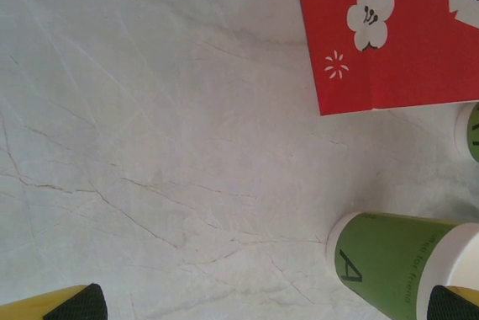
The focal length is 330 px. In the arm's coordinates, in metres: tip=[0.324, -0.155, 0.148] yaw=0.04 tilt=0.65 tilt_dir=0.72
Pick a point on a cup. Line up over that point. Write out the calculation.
Cup: at (395, 266)
Where the gripper would land: (159, 223)
Gap right in the image ≈ 0.123 m
Gap up in the image ≈ -0.026 m
Image right, in the arm's axes = (cos(yaw), sin(yaw)) = (cos(0.04), sin(0.04)) = (0.999, 0.040)
Image up, in the arm's axes = (-sin(yaw), cos(yaw)) = (-0.040, 0.999)
Move = gap right · image right + gap up · image up = 0.123 · (0.999, 0.040) + (-0.026) · (-0.040, 0.999) = (0.124, -0.021) m
Goal = tip + move = (0.324, -0.155) + (0.124, -0.021) = (0.448, -0.176) m
Distance to move = √(0.124² + (-0.021)²) = 0.126 m
Lined up already (within 0.02 m)? 0.126 ≥ 0.02, so no
